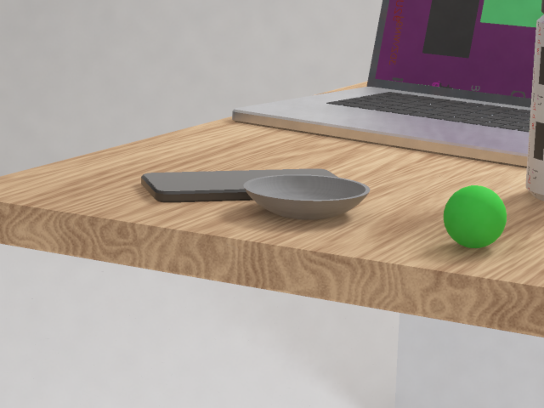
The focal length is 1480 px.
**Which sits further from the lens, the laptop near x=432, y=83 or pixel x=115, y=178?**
the laptop near x=432, y=83

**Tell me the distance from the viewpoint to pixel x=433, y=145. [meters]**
1.258 m

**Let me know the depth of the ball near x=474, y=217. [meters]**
0.918 m

